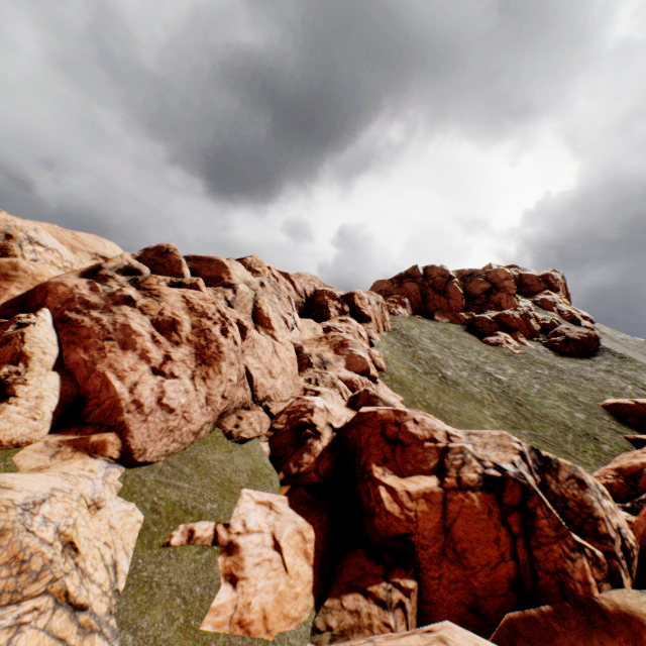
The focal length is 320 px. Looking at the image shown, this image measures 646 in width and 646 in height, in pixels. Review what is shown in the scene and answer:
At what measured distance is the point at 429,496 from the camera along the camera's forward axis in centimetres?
1073

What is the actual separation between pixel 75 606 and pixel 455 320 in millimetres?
60840

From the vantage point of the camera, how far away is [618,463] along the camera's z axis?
77.4 feet

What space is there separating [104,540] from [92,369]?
5522 mm

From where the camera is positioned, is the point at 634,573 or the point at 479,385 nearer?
the point at 634,573

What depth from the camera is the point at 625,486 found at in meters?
21.7

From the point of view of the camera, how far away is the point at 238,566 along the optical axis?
8.58m

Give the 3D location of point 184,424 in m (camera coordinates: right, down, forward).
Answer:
(-4.89, 3.57, 11.38)

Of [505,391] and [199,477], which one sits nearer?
[199,477]

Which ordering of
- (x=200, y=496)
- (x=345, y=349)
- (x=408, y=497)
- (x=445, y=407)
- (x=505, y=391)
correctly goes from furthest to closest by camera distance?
(x=505, y=391) → (x=445, y=407) → (x=345, y=349) → (x=408, y=497) → (x=200, y=496)

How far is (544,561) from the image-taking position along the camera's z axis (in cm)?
986

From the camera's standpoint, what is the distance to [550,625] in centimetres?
789

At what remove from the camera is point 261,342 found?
18.0 metres

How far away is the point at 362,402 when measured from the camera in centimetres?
2097

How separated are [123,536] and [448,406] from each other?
92.1 ft

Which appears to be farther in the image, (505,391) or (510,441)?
(505,391)

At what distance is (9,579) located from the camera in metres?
5.25

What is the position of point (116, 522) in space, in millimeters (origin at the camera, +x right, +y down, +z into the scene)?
(-5167, 4991, 8086)

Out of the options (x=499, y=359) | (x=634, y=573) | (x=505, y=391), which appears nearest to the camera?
(x=634, y=573)

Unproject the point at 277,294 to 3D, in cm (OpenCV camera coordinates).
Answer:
(-384, -241, 2703)

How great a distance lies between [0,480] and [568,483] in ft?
55.4

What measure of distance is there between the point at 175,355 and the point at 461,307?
58579 mm

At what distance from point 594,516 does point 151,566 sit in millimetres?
14133
